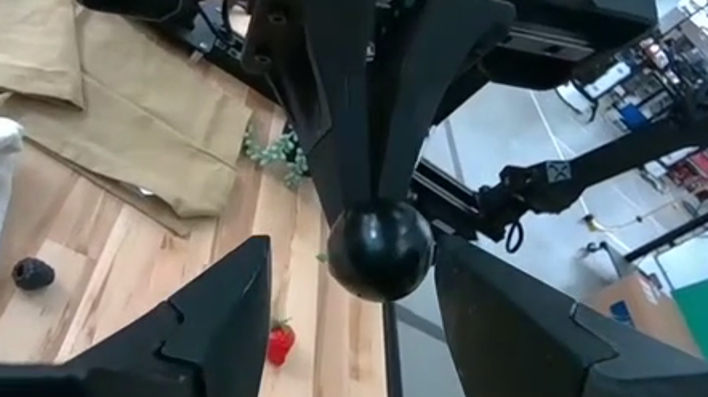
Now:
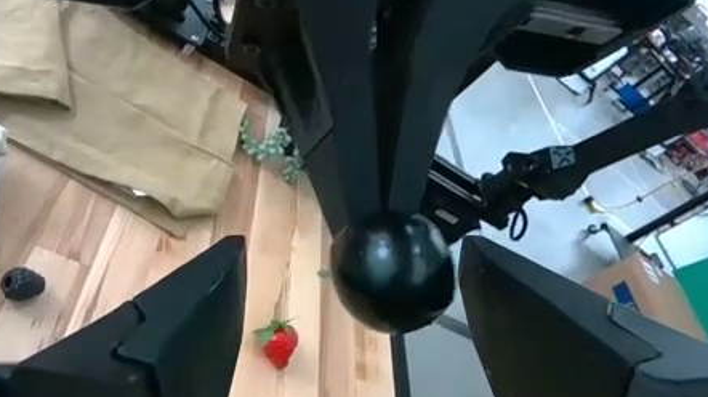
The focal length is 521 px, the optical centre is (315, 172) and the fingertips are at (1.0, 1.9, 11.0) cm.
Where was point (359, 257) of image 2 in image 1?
[352, 233]
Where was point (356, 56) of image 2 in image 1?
[354, 66]
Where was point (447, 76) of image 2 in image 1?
[433, 85]
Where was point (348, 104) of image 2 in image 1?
[345, 108]
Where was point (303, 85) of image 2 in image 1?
[307, 91]
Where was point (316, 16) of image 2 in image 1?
[319, 31]
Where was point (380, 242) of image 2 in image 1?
[371, 224]
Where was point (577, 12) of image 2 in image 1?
[554, 32]
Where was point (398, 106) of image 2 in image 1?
[390, 108]
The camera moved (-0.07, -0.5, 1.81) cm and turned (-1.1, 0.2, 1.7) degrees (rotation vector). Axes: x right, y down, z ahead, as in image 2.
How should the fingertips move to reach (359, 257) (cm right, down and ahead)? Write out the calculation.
Same point in image 1: (352, 233)
Lens distortion: small
Without the rotation = (352, 233) rotated by (1.1, -0.2, -1.7) degrees = (352, 222)
Parallax in y = 222 - 257 = -35 px
Pixels from centre = 222 - 172 = 50 px
Depth = (focal length * move down - pixels from centre * move ahead) / parallax = (521 * (-0.5) - 50 * 1.81) / (-35) = (-260.5 - 90.5) / (-35) = -351 / (-35) = 10.0 cm
Right of the camera = (x - centre x) * depth / focal length = (359 - 315) * 10.0 / 521 = 0.8 cm
Down from the camera = (y - centre y) * depth / focal length = (257 - 172) * 10.0 / 521 = 1.6 cm
Offset = (right, down, depth) - fingertips = (0.8, 1.6, 10.0) - (1.0, 1.9, 11.0) = (-0.2, -0.3, -1.0) cm
Is that point where the fingertips would close? yes
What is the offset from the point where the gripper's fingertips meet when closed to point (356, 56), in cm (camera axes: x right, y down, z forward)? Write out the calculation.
Same point in image 1: (354, 66)
Lens distortion: small
Without the rotation = (354, 66) rotated by (1.1, -0.2, -1.7) degrees = (349, 54)
Parallax in x = 349 - 356 = -7 px, too small to triangulate
Depth ~ 11.8 cm
Right of the camera = (x - centre x) * depth / focal length = (356 - 315) * 11.8 / 521 = 0.9 cm
Down from the camera = (y - centre y) * depth / focal length = (56 - 172) * 11.8 / 521 = -2.6 cm
Offset = (right, down, depth) - fingertips = (0.9, -2.6, 11.8) - (1.0, 1.9, 11.0) = (-0.1, -4.5, 0.8) cm
Is that point where the fingertips would close? no
